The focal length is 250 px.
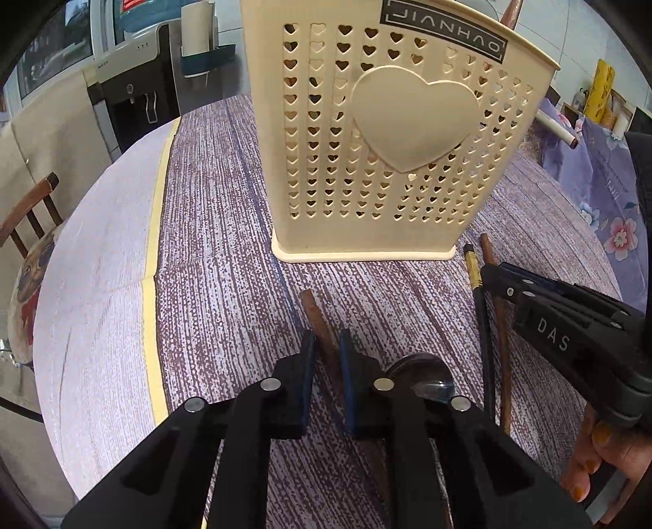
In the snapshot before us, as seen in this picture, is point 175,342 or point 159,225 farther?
point 159,225

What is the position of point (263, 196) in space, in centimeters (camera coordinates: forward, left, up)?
(19.4, 5.2, 6.3)

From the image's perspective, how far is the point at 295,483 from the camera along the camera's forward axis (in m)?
0.086

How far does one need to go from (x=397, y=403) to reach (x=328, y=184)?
9.7 centimetres

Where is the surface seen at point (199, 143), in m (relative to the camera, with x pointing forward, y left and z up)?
(0.255, 0.160, 0.164)

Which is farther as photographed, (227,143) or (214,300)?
(227,143)

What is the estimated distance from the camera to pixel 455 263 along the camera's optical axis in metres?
0.167

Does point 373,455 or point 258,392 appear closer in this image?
point 258,392

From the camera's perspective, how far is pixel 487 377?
0.382 ft

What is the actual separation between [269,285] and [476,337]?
0.134 m

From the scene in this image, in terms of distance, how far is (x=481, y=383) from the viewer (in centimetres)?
11.7

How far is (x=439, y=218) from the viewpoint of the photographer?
13.7 centimetres

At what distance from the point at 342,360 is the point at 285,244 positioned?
81 millimetres

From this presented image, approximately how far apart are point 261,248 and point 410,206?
0.324 ft

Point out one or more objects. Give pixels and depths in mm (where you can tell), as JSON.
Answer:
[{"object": "wooden chair", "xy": [27, 211]}, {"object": "brown utensil handle", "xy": [511, 12]}, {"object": "cream perforated utensil holder", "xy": [391, 134], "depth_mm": 88}, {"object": "brown chopstick", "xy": [314, 313], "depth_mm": 139}, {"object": "water dispenser", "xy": [134, 90]}, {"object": "metal spoon", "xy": [423, 374], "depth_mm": 100}]

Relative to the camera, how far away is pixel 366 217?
13.4 cm

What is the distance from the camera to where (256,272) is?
6.03 inches

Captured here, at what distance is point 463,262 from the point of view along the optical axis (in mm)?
168
